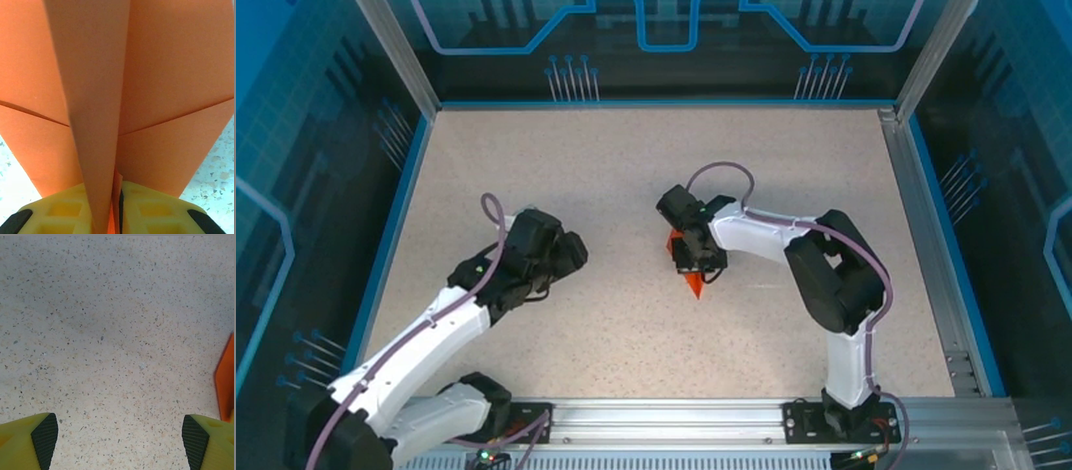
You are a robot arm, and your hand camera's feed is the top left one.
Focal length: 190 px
Is the paper plane at (168, 73) right of the gripper or left of it?
For the paper plane at (168, 73), it's right.
